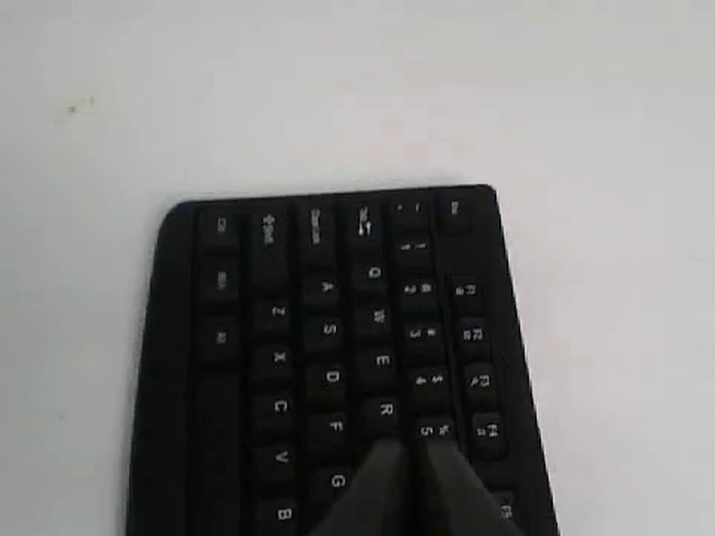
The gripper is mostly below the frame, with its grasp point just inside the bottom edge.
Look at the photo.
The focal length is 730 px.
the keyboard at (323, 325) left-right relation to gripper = Left.
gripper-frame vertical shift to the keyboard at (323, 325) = 2.4 cm down.
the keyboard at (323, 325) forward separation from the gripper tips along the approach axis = 16.1 cm.
